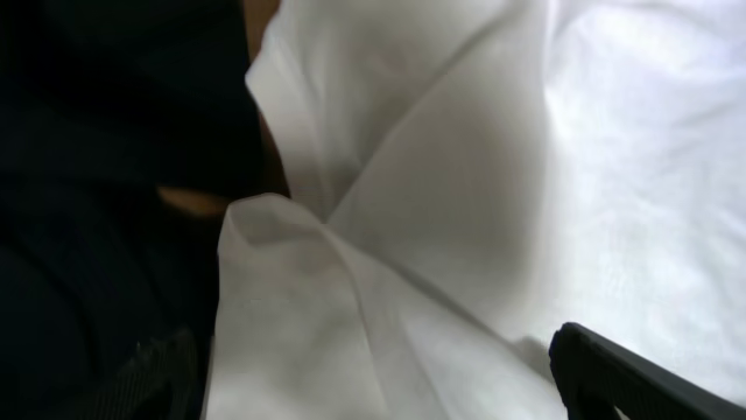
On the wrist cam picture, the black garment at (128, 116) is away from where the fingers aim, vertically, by 4 cm up.
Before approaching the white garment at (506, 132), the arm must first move 6 cm right and 3 cm up.
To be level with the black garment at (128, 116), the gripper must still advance 7 cm.
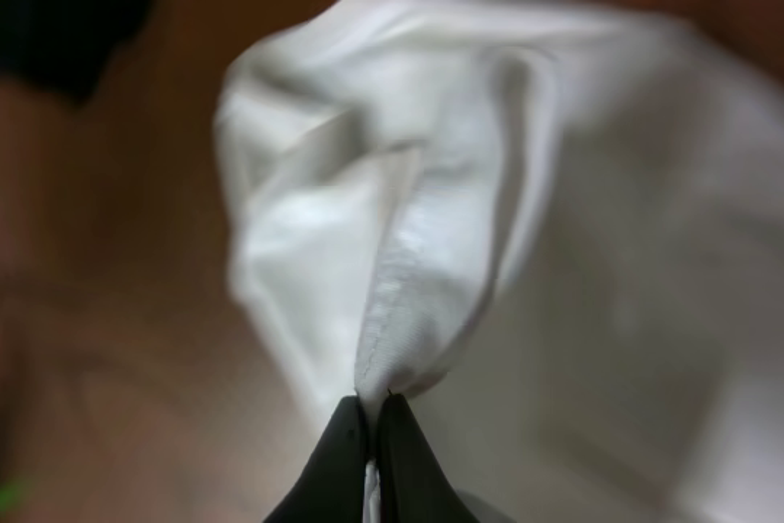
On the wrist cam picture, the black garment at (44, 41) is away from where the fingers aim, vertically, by 7 cm up.
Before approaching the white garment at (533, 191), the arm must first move 7 cm right and 1 cm up.
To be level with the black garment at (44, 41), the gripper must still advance 24 cm.
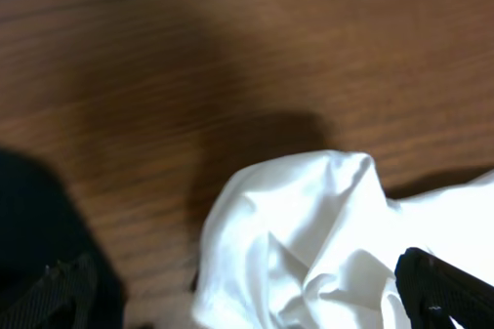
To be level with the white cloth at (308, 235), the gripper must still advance 6 cm.
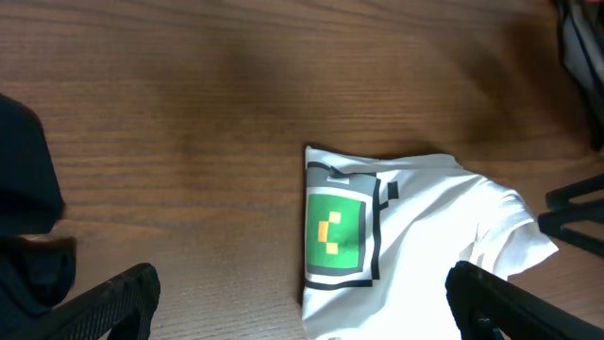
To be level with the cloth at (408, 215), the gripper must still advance 13 cm.
